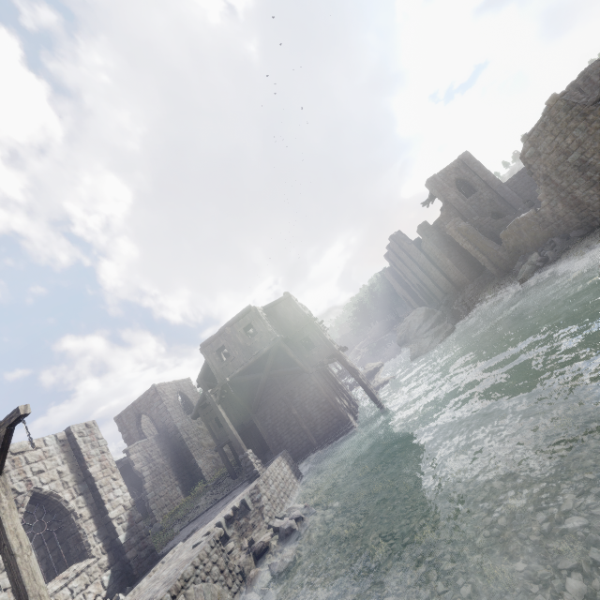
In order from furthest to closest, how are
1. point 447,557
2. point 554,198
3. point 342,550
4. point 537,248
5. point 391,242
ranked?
point 391,242
point 537,248
point 554,198
point 342,550
point 447,557

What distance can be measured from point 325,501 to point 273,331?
10.4 metres

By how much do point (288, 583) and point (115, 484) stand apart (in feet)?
31.7

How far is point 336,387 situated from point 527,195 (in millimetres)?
31971

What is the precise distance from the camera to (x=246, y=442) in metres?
25.2

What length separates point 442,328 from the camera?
33594mm

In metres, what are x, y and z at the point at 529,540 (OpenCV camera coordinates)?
(3.44, 3.61, 4.51)

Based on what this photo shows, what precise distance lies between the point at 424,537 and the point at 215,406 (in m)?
11.6

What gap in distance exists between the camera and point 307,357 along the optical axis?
20859 millimetres

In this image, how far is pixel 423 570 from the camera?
530 centimetres

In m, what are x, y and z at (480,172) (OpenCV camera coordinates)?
(21.66, -15.36, 36.00)

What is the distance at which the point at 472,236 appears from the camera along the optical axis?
2931 cm

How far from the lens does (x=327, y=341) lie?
823 inches

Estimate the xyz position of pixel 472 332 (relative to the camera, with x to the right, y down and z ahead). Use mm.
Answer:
(12831, 2412, 22375)

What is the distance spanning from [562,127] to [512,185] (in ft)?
71.6

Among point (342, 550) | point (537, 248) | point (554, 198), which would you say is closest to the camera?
point (342, 550)

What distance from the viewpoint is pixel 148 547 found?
12547 mm

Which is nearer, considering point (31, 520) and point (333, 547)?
point (333, 547)

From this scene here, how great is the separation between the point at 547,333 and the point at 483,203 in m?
29.2

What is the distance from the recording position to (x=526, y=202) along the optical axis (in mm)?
25359

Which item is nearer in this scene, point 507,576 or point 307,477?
point 507,576

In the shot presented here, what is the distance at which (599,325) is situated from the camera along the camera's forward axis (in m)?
9.66

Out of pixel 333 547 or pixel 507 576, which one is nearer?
pixel 507 576
